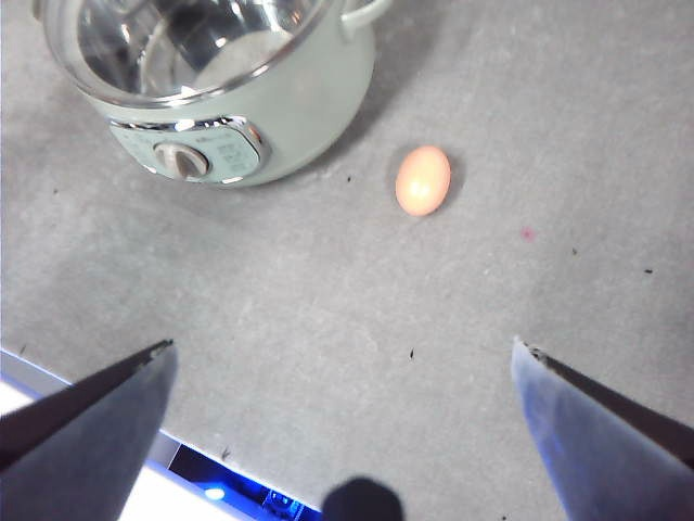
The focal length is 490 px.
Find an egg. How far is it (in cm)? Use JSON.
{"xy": [423, 180], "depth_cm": 38.4}
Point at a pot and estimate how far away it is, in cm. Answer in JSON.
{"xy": [218, 98], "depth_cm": 32.7}
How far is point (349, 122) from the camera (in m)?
0.428
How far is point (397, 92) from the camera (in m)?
0.457
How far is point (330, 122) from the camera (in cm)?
40.1
